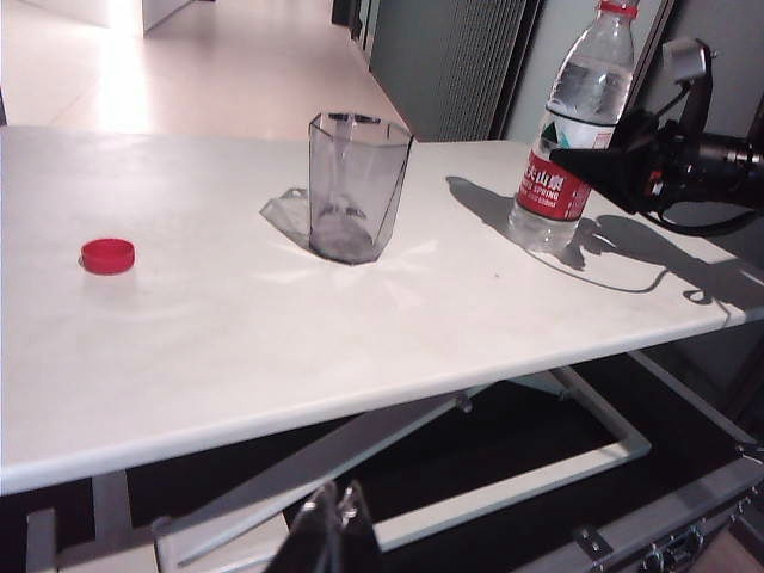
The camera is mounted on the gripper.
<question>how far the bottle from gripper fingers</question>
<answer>0.448 m</answer>
